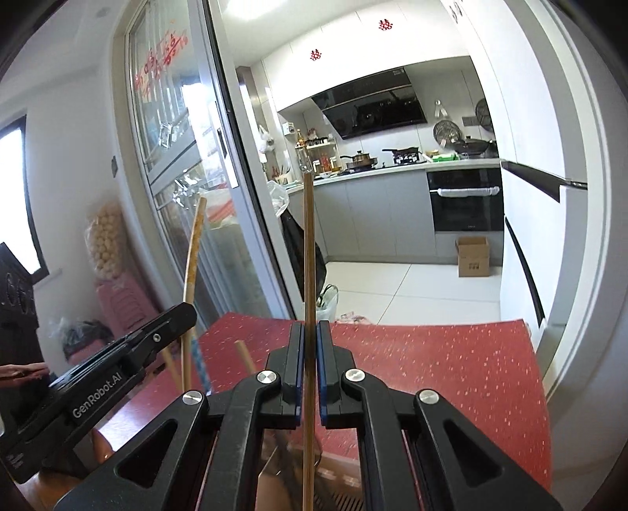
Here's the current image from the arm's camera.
Question: Need the camera-distance difference: pixel <474, 225> minus pixel <215, 127>.
Options: 1.8 metres | 0.2 metres | 0.9 metres | 0.5 metres
Answer: 0.9 metres

Question: Which is farther away in this picture, pixel <345, 215> or pixel <278, 209>?
Options: pixel <278, 209> | pixel <345, 215>
Answer: pixel <345, 215>

Question: Is pixel <282, 156> farther from the camera than pixel <194, 179>, or is it the other way around?
Options: pixel <194, 179> | pixel <282, 156>
Answer: pixel <282, 156>

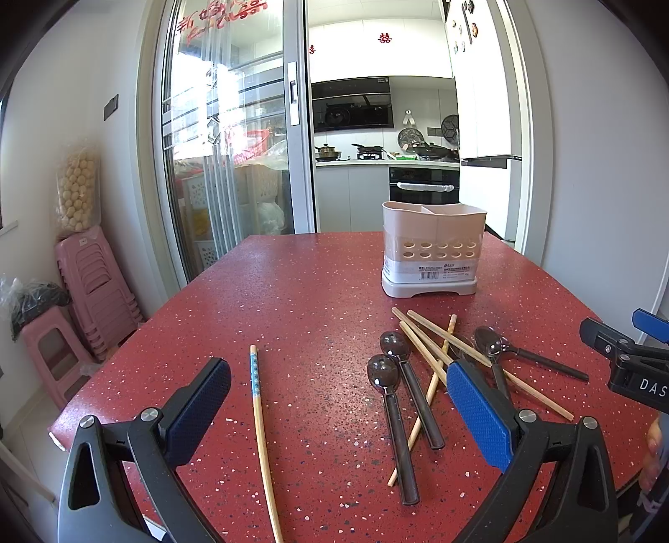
Question: Need the camera-distance difference: pixel <394, 151> minus pixel <490, 325>.
Options: 1.4 metres | 2.0 metres
Answer: 2.0 metres

Question: Which is farther away in this picture, pixel <409, 411> or pixel <440, 140>?
Options: pixel <440, 140> | pixel <409, 411>
Answer: pixel <440, 140>

Question: Is pixel <370, 88> farther from the camera than pixel <371, 477>, or is it the other way around?
Options: pixel <371, 477> | pixel <370, 88>
Answer: pixel <370, 88>

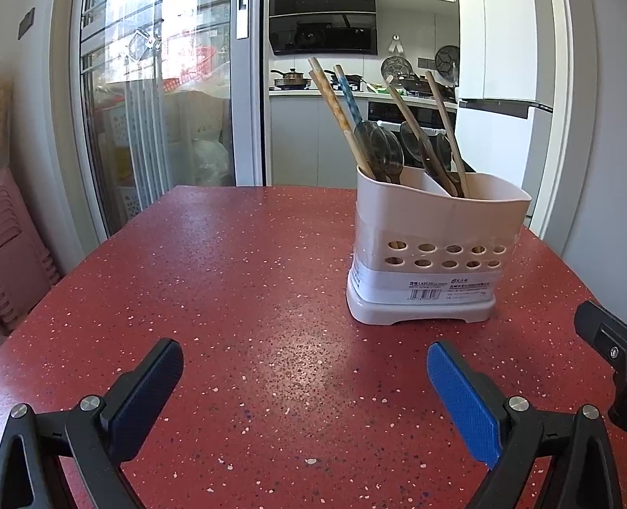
Question: Need the camera-distance difference: pixel <252, 178> minus pixel <395, 291>.
Options: 0.4 metres | 0.2 metres | 0.1 metres
Answer: 0.4 metres

Question: Which is farther away in this picture, pixel <449, 262> or pixel <341, 313>?
Options: pixel <449, 262> | pixel <341, 313>
Answer: pixel <341, 313>

Question: Is pixel <252, 323> farther from the camera than pixel <374, 464>, or is it the other way around?
Options: pixel <374, 464> | pixel <252, 323>
Answer: pixel <252, 323>

